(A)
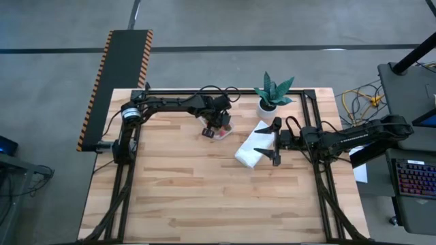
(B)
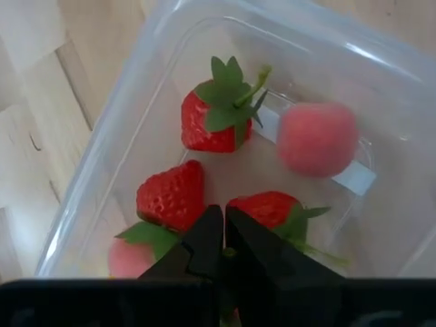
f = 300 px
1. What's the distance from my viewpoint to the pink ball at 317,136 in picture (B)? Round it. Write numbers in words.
eleven centimetres
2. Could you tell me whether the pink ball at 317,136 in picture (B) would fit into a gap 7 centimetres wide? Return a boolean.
true
